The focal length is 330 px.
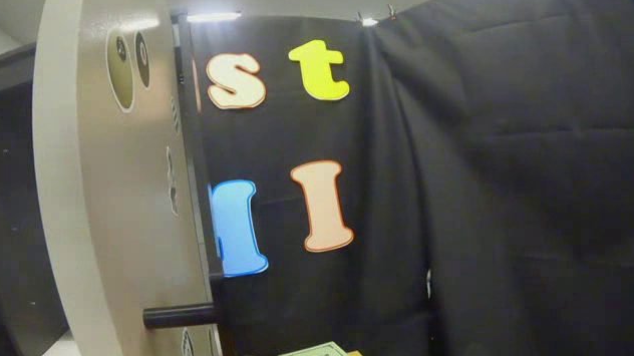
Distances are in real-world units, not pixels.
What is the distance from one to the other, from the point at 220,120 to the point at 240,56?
0.278 m

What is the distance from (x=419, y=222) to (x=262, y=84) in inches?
27.63

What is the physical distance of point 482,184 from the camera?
860mm

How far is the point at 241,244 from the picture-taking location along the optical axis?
853mm

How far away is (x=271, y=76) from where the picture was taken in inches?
39.73

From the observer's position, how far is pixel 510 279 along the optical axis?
756 millimetres

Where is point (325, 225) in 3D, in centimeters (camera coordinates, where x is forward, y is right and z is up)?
(98.9, 2.9, -16.4)

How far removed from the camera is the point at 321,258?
0.970 m

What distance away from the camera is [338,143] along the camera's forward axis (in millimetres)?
1052

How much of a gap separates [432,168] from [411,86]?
0.325 metres

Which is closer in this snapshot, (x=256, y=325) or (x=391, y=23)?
(x=256, y=325)

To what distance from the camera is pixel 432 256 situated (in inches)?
37.71

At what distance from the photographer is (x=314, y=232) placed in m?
0.971

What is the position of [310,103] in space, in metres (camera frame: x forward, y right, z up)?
(1.044, -0.012, 0.279)

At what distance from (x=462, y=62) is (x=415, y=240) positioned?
26.13 inches

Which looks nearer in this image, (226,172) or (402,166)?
(226,172)

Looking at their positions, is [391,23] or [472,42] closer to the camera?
[472,42]

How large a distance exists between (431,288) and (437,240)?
17.6 cm

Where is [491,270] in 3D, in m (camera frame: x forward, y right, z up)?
(0.806, 0.524, -0.267)

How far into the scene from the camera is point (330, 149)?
1.038 m

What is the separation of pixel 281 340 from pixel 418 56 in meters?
1.155
